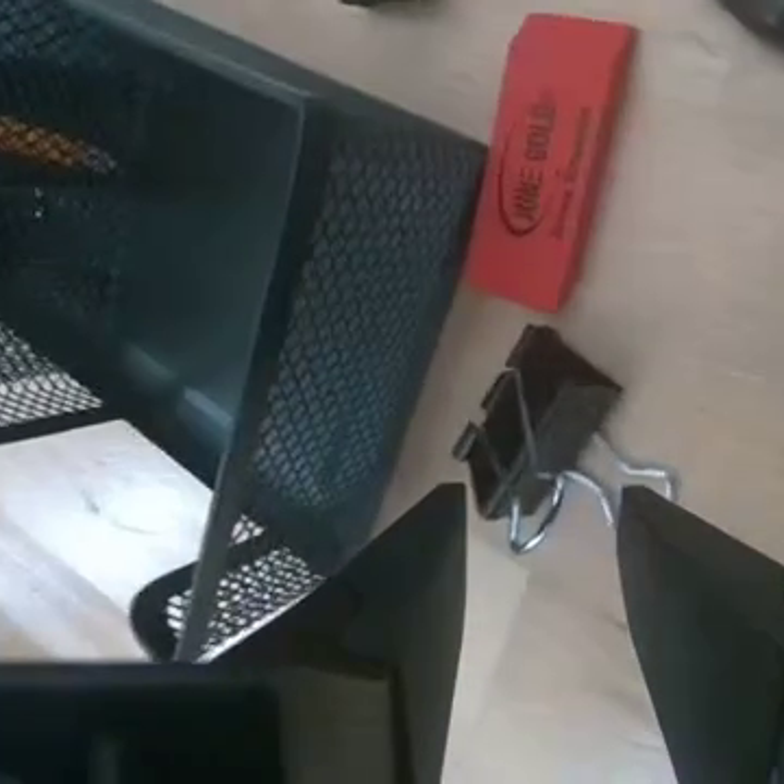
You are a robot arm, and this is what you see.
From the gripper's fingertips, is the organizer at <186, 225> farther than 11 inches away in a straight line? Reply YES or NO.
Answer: NO
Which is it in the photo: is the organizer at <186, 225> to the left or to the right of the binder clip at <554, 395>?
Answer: Left
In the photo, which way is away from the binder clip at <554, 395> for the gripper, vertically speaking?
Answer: Down
